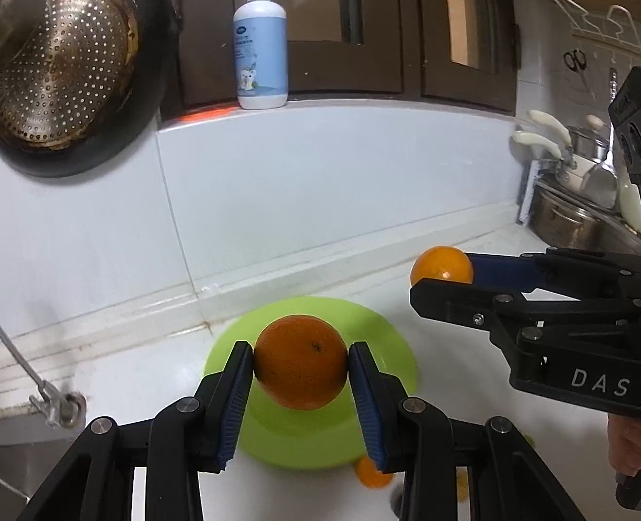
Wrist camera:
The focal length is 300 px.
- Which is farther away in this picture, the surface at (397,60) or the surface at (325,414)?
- The surface at (397,60).
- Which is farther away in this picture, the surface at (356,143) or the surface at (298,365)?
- The surface at (356,143).
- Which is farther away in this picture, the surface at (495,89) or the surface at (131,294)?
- The surface at (495,89).
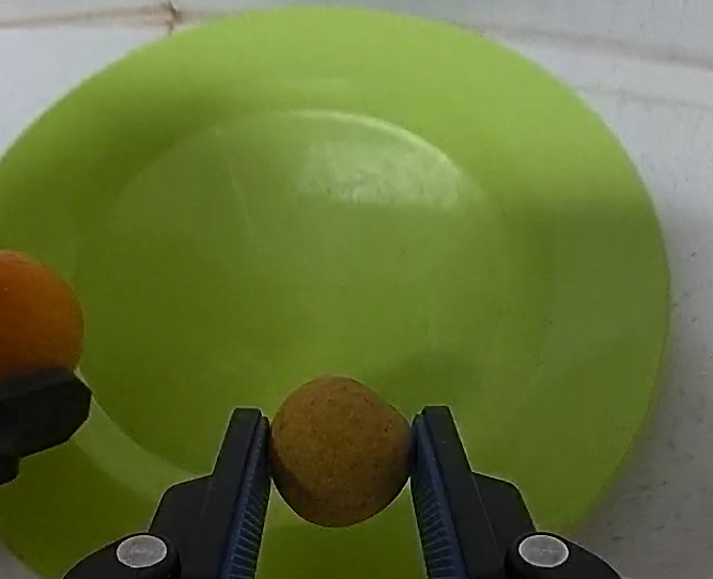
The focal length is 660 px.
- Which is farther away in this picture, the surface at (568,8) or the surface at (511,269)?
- The surface at (568,8).
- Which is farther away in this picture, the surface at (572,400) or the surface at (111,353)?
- The surface at (111,353).
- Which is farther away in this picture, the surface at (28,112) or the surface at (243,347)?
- The surface at (28,112).
